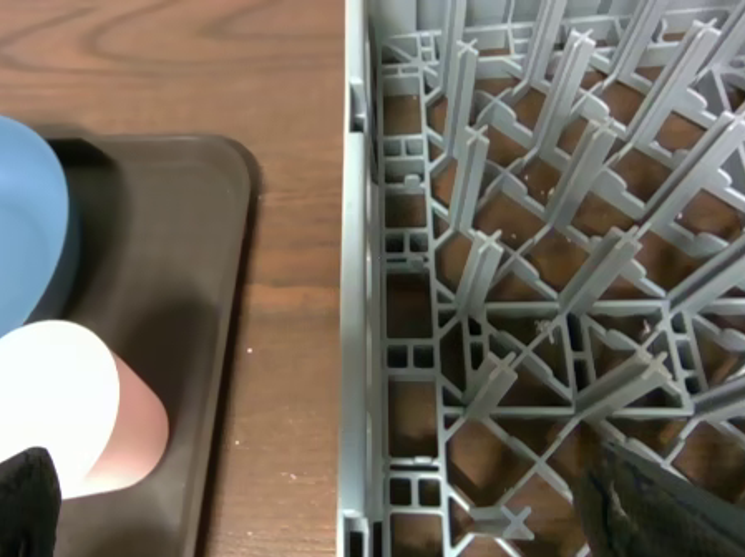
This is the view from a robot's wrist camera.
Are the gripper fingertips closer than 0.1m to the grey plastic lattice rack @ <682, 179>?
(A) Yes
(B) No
B
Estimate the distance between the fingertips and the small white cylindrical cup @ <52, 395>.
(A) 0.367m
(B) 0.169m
B
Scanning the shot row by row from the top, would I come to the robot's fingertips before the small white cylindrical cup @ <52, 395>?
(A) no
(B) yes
A
